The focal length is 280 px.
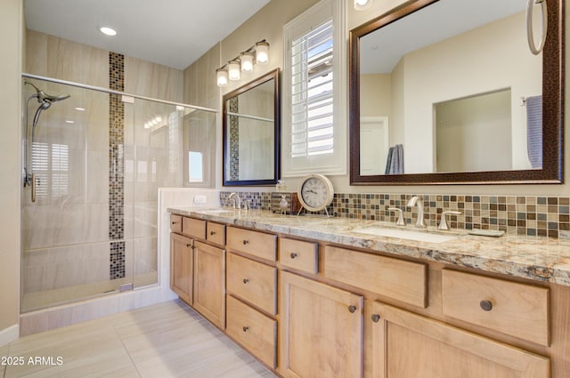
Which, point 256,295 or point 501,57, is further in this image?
point 256,295

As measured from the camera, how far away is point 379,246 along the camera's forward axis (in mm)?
978

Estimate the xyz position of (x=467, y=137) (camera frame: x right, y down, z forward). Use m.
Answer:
(0.84, -0.24, 1.29)

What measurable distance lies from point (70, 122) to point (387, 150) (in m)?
2.91

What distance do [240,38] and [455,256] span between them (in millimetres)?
2761

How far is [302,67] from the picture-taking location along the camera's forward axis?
212cm

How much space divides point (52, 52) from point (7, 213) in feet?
6.48

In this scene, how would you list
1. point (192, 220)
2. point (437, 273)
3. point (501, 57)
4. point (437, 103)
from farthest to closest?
point (192, 220)
point (437, 103)
point (501, 57)
point (437, 273)

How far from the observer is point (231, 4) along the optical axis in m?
2.44

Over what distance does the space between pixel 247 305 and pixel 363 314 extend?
2.70ft

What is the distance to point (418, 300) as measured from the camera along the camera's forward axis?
2.93 ft

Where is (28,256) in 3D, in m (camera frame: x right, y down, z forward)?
(-2.22, 0.58, 2.42)

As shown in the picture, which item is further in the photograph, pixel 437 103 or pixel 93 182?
pixel 93 182

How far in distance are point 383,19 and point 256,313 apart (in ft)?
5.98

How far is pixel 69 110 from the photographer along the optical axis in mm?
2680

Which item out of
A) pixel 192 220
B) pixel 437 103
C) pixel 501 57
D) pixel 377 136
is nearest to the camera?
pixel 501 57

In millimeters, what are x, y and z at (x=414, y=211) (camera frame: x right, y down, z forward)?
(673, 116, 1456)

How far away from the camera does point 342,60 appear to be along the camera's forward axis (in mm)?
1820

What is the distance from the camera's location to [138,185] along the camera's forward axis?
2863mm

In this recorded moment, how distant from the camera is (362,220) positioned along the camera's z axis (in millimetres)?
1675

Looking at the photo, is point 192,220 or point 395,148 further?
point 192,220

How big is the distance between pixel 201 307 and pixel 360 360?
143 cm

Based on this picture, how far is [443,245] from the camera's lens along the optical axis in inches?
36.1
